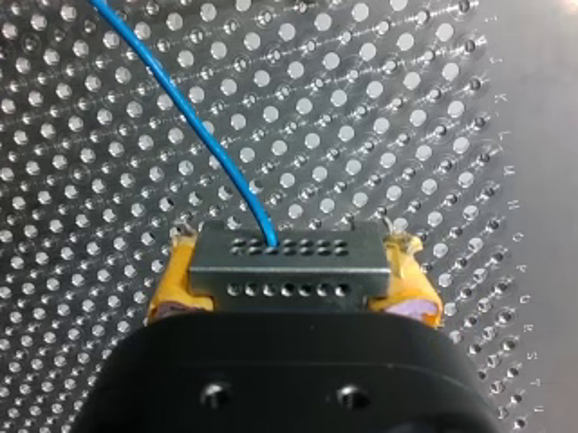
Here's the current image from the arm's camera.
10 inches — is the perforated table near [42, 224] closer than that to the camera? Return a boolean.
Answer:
False
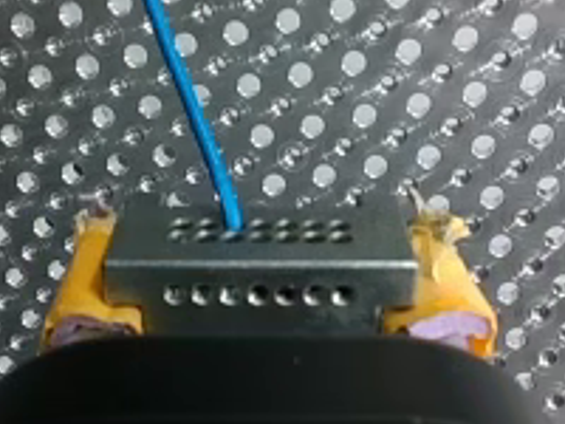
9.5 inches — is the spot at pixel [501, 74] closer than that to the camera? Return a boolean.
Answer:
False
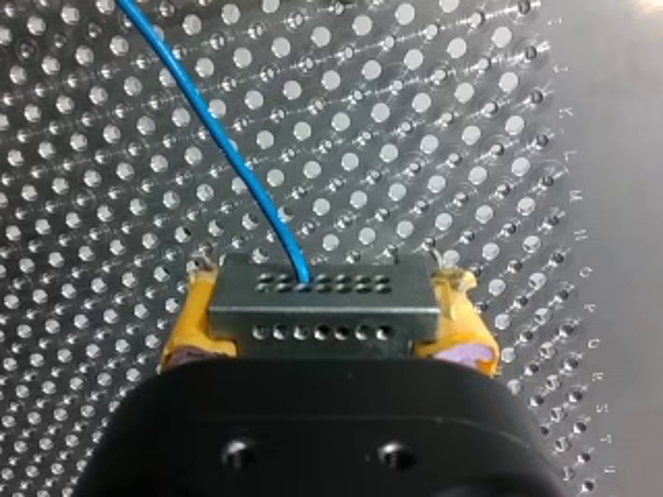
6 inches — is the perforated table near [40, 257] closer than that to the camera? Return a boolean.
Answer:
False
